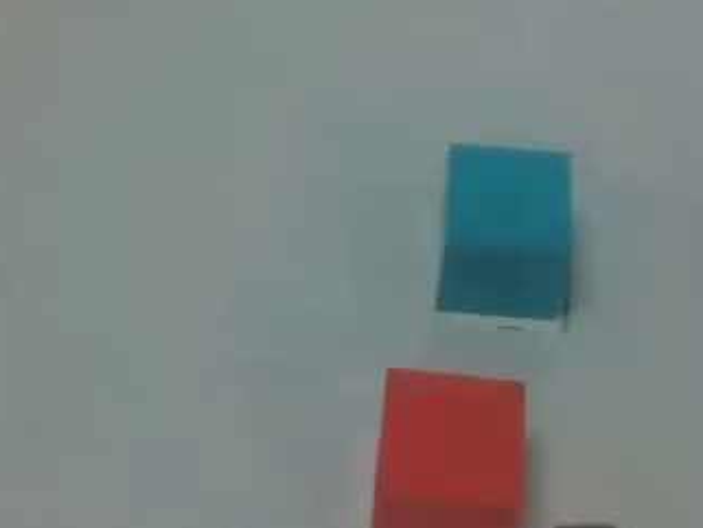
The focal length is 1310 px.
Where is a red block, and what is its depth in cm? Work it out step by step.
Position in the image: (450, 487)
Edge pixels: (380, 461), (521, 476)
Size in pixels = sqrt((521 - 380)**2 + (476 - 461)**2) = 142 px
True size ~ 3.7 cm
Depth = focal length * true size / size in pixels = 1310 * 3.7 / 142 = 34.1 cm
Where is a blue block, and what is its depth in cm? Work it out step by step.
Position in the image: (506, 257)
Edge pixels: (503, 315), (515, 149)
Size in pixels = sqrt((515 - 503)**2 + (315 - 149)**2) = 166 px
True size ~ 5.3 cm
Depth = focal length * true size / size in pixels = 1310 * 5.3 / 166 = 41.8 cm
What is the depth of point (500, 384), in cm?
36.0
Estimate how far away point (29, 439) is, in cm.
39.0
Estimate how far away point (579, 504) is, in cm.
38.0
